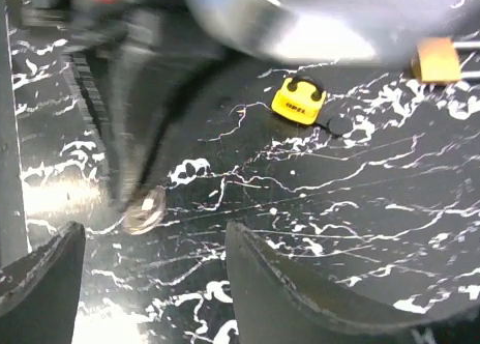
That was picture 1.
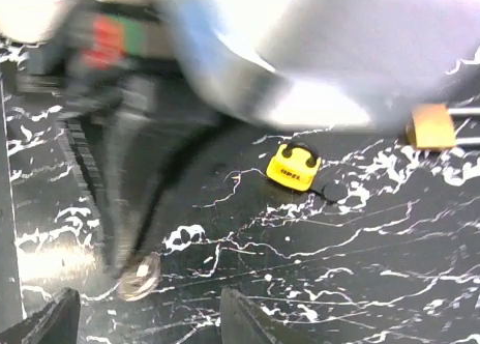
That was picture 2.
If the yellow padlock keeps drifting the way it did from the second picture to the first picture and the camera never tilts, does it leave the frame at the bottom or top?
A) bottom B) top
B

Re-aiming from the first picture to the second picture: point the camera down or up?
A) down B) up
B

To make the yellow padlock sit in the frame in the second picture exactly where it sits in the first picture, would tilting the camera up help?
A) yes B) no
B

